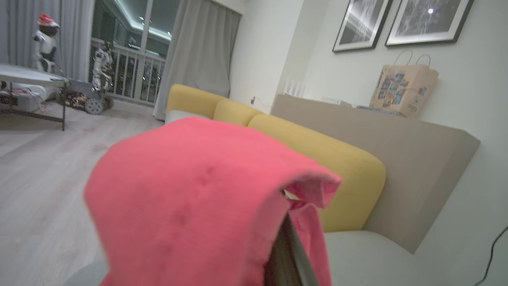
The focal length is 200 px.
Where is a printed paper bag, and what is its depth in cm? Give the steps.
Location: (403, 89)
Endpoints: (378, 81), (430, 94)
Size in pixels = sqrt((430 - 378)^2 + (94 - 81)^2) = 54 px
Real size: about 29.4 cm
Distance from the camera = focal length * real size / size in pixels = 200 * 29.4 / 54 = 108.9 cm
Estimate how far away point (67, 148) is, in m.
1.538
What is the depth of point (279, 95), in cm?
195.0
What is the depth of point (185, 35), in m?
3.105
